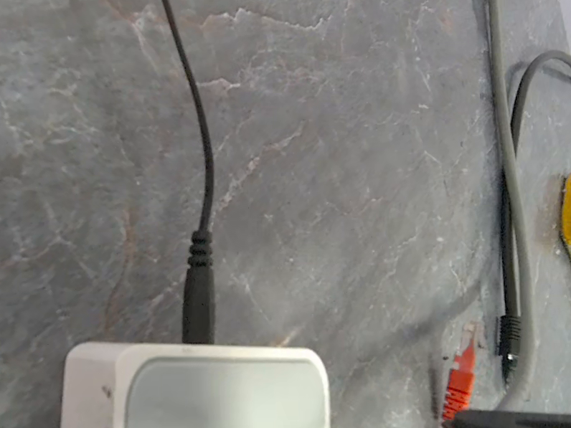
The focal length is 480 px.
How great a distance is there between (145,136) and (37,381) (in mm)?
65

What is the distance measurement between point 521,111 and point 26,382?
0.373 m

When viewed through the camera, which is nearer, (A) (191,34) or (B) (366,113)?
(A) (191,34)

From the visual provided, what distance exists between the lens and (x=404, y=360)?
0.219 metres

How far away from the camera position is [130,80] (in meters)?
0.126

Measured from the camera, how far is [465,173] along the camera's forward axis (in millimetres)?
301

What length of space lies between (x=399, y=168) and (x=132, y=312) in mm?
157

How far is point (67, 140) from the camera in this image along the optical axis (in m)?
0.108

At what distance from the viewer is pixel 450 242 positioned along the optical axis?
0.893 feet

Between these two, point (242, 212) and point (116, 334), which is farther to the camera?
point (242, 212)

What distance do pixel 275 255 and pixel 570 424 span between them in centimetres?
9.1

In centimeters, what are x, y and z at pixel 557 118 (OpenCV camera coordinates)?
(22.2, -7.3, 48.9)

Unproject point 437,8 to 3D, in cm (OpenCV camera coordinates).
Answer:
(7.9, -10.6, 30.6)

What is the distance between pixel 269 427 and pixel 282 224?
6.9 centimetres

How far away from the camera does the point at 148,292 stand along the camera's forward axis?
120 mm

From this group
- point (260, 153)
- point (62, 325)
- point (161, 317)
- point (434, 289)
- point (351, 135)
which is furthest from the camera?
point (434, 289)

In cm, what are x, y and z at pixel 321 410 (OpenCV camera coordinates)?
(0.8, 4.9, 13.2)

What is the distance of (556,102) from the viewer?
19.34 inches

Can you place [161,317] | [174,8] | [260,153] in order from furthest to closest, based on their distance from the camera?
1. [260,153]
2. [174,8]
3. [161,317]

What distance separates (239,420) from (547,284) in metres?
0.337

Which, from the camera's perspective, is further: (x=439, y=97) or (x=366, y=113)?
(x=439, y=97)

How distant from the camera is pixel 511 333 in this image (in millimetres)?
308

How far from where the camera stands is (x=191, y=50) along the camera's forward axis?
14.6cm
